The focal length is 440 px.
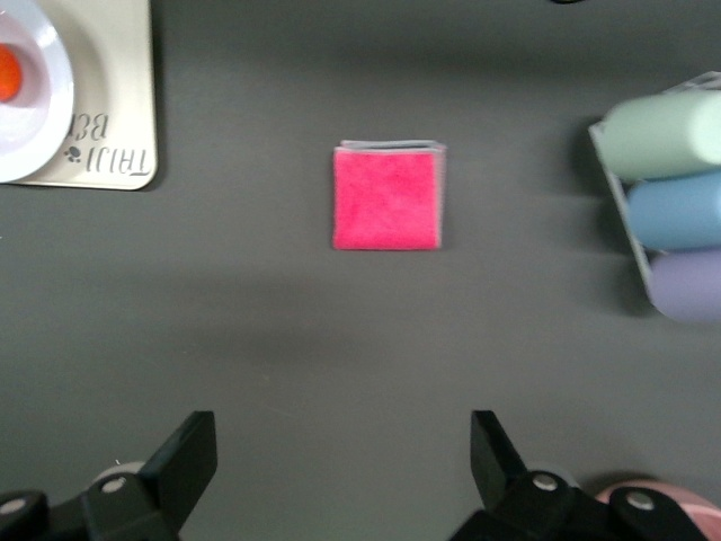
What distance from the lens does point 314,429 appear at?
57.6 cm

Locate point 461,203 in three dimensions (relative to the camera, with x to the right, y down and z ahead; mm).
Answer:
(112, -79, 503)

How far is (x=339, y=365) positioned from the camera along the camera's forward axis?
1.820ft

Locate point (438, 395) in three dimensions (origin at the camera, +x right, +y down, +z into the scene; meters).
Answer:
(0.095, 0.156, 0.554)

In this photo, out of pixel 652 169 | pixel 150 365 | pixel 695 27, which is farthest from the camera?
pixel 150 365

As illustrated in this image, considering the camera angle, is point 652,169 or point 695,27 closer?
point 652,169

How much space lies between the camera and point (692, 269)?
0.395m

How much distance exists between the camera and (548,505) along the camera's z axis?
0.096m

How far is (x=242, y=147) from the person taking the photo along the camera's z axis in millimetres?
507

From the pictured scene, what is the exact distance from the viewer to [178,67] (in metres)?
0.494

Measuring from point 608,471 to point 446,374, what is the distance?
250 mm

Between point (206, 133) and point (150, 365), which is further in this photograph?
point (150, 365)

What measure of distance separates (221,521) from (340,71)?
24.37 inches

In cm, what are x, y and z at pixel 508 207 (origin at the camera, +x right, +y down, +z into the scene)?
(16.6, -7.4, 50.1)

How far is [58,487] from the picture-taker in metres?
0.621

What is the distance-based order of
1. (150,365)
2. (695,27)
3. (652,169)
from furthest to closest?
(150,365) → (695,27) → (652,169)

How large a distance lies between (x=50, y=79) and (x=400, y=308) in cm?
49.3

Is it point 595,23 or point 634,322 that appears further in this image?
point 634,322

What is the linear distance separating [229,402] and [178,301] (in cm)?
15.0

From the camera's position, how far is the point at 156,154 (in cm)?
51.3

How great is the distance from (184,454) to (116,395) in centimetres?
54.9

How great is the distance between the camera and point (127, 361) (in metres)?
0.574

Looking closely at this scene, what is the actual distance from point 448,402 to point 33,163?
0.592m
